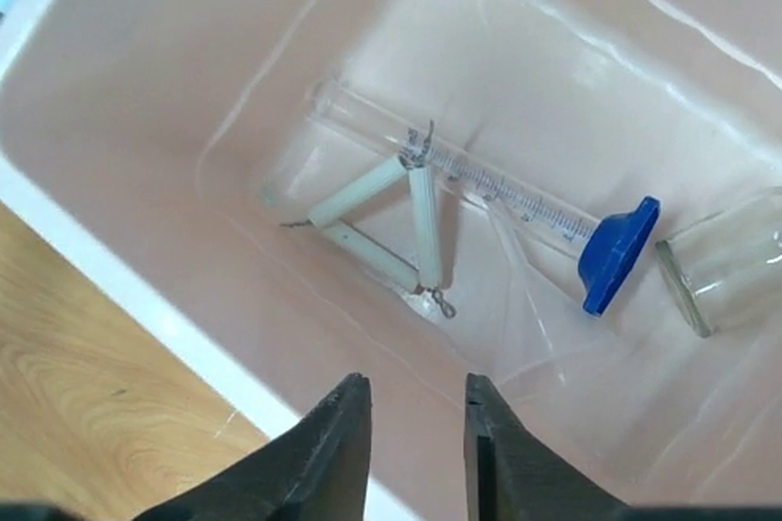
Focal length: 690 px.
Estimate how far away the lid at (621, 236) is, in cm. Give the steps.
Actual size ≈ 4.6 cm
Edge pixels: (586, 295), (645, 196)
Size in the image = sqrt((645 - 586)^2 + (295 - 196)^2) = 115 px
Depth = focal length * actual size / size in the image = 690 * 4.6 / 115 = 27.6 cm
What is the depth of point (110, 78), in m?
0.23
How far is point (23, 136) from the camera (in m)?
0.22
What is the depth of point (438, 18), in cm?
32.9
